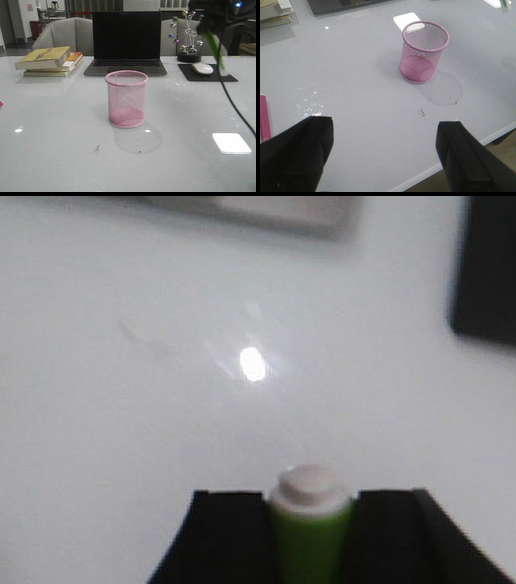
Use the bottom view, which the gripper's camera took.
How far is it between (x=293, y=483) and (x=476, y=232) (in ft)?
1.068

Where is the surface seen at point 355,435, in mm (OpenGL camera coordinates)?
(51, -24, -340)

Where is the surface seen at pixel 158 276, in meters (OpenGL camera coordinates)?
(-0.061, 0.069, -0.397)

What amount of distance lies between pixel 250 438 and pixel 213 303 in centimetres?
9.0

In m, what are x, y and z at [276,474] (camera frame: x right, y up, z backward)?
(0.010, -0.043, -0.334)

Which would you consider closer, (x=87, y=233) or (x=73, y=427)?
(x=73, y=427)

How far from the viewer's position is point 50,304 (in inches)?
15.52

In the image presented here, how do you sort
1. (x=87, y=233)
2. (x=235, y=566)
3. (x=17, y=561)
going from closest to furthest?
(x=235, y=566)
(x=17, y=561)
(x=87, y=233)

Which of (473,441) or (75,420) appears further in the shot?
(75,420)

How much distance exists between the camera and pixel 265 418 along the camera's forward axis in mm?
349

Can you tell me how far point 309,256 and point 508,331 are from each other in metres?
0.127

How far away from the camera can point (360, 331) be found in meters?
0.368

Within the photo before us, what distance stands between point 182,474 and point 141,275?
0.132m

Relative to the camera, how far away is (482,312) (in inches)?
14.25

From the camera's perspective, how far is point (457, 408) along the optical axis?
34.1cm

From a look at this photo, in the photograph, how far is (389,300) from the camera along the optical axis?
375 millimetres

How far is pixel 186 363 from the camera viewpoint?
368 millimetres

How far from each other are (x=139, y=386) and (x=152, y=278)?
73 millimetres

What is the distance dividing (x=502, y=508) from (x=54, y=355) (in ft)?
0.841

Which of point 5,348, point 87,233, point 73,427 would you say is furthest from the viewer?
point 87,233

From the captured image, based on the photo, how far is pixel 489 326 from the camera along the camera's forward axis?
14.08 inches

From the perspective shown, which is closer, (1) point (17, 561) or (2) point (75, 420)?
(1) point (17, 561)

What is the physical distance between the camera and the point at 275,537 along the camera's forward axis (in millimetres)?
106
